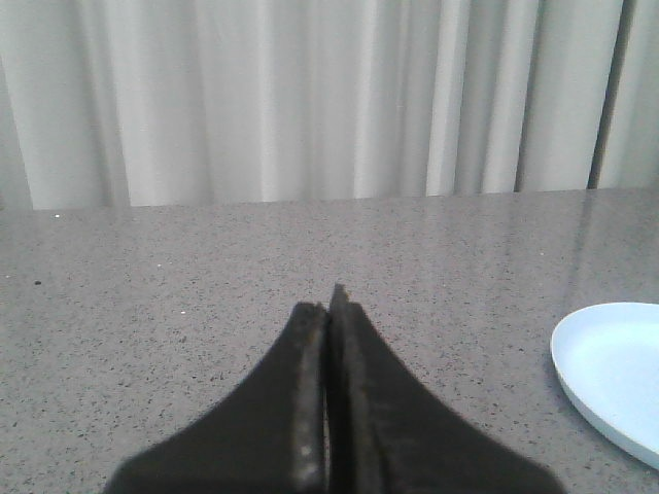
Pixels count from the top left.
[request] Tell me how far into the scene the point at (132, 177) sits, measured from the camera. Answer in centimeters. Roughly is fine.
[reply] Somewhere near 69 cm.
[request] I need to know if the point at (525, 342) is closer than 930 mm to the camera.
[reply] yes
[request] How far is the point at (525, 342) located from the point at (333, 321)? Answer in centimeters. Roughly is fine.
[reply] About 34 cm apart.
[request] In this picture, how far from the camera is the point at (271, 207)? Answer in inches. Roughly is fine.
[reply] I'd estimate 27 in.
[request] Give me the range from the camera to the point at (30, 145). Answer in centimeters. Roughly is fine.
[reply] About 65 cm from the camera.
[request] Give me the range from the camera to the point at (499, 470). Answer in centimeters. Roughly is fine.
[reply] I'd say 6 cm.
